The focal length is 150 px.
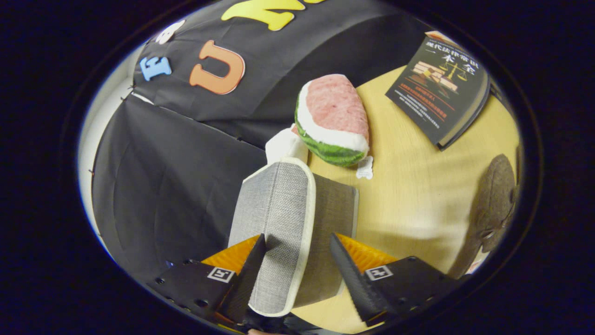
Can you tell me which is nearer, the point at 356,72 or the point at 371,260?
the point at 371,260

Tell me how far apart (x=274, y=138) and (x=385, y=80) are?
16.13 inches

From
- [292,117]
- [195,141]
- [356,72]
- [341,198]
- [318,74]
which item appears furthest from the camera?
[195,141]

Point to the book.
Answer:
(439,86)

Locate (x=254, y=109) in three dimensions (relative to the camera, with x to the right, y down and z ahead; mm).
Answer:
(-244, -358, 686)

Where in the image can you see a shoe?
(492, 209)

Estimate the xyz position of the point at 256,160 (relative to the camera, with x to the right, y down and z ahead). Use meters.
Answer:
(-0.311, -0.079, 1.004)

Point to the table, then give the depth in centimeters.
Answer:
(409, 186), 20.2 centimeters

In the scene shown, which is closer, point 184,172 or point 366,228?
point 366,228

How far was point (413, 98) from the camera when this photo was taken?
183 mm

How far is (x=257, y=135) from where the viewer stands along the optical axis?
901mm

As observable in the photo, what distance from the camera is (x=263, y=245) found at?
0.415 ft

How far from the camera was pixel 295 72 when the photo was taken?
0.46 meters

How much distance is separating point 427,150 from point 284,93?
0.59 metres

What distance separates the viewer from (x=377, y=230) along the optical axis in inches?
8.56

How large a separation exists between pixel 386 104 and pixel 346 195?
280 mm

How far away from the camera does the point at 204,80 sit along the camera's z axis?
0.51 meters

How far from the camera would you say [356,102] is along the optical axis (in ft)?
0.88

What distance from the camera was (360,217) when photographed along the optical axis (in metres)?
0.26

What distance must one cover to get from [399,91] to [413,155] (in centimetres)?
15.5

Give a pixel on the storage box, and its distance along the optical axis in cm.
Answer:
[279,218], 14.5 cm

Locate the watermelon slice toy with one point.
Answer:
(332,121)
